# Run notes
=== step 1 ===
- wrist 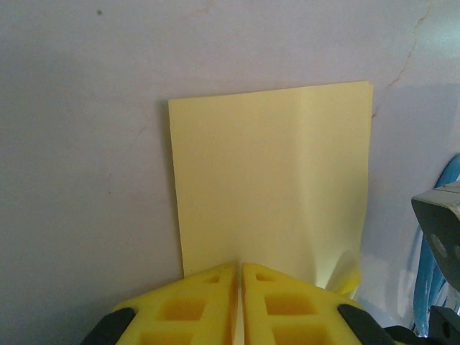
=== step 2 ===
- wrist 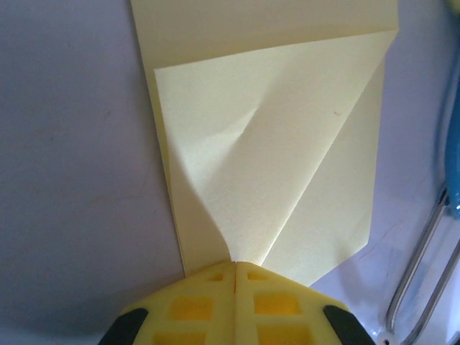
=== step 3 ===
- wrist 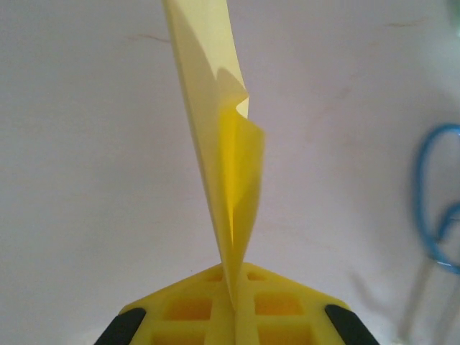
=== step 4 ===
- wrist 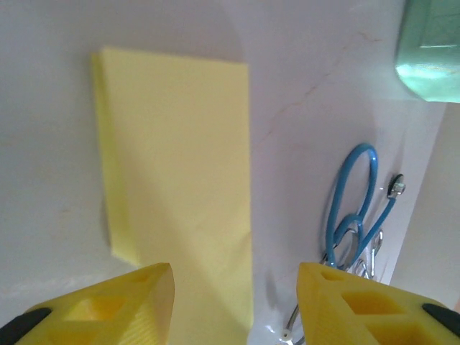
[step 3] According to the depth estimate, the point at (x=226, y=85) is 8.6in from the camera.
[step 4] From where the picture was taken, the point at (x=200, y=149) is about 6.7in away.
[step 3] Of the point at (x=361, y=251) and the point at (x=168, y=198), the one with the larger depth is the point at (x=361, y=251).
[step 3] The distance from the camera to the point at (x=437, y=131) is 11.7in.
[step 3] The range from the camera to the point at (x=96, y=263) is 7.3in.
